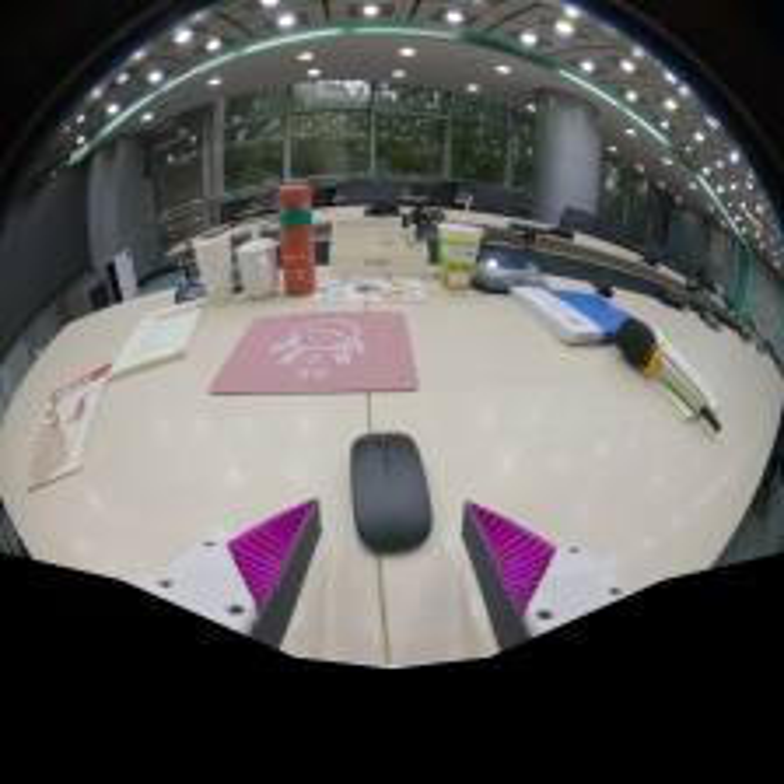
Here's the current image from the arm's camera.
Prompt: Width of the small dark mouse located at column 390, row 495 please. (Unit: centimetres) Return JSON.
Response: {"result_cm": 5.4}

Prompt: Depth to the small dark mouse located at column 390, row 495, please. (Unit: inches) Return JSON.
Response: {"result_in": 8.4}

